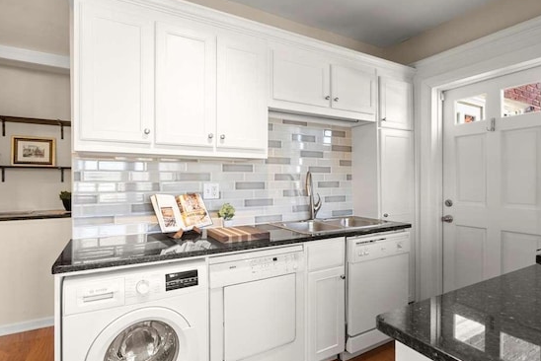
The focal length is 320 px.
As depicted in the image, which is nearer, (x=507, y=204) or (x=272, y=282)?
(x=272, y=282)

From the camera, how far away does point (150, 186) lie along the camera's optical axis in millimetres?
2179

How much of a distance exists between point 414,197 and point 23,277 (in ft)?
12.0

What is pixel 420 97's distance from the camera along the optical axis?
9.90 feet

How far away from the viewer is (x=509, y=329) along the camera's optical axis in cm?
70

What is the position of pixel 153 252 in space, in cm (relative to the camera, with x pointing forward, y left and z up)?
(161, 58, -36)

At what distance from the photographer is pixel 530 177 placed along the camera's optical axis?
2373 millimetres

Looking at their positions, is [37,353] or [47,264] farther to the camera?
[47,264]

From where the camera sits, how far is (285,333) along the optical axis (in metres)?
1.94

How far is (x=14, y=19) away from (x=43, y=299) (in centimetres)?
236

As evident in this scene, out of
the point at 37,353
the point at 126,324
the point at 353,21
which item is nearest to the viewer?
the point at 126,324

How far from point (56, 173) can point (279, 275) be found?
292 cm

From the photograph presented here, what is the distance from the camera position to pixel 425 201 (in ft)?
9.79

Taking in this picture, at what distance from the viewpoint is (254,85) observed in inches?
86.8

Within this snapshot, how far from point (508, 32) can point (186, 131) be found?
8.14 feet

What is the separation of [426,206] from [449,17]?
1.69 m

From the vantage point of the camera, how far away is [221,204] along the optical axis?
242 cm

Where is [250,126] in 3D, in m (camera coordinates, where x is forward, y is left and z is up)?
(2.20, 0.14, 0.37)

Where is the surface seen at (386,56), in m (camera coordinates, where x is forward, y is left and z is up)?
(3.50, -1.27, 1.35)

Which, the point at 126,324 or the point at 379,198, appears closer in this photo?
the point at 126,324

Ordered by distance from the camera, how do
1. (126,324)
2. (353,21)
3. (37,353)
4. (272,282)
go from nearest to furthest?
(126,324) → (272,282) → (37,353) → (353,21)

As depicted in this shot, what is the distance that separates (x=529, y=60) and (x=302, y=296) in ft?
7.64

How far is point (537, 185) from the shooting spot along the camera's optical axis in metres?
2.33
